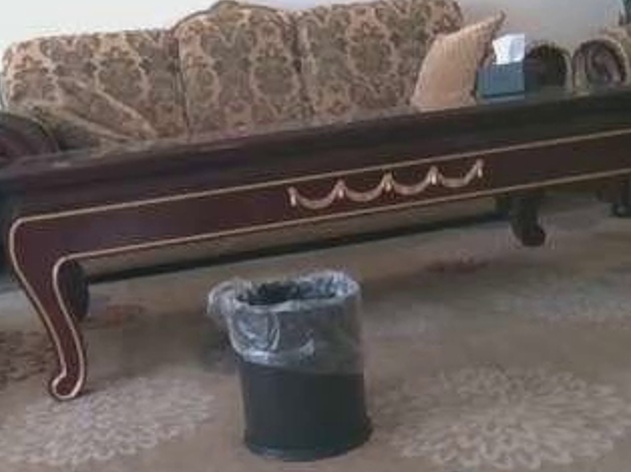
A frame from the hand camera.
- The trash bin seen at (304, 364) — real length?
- around 0.33 meters
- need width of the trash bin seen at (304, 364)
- around 0.20 meters
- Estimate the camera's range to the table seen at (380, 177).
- around 1.76 meters
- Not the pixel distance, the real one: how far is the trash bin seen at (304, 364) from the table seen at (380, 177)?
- around 0.66 meters
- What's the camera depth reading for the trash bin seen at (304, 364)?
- around 1.26 meters
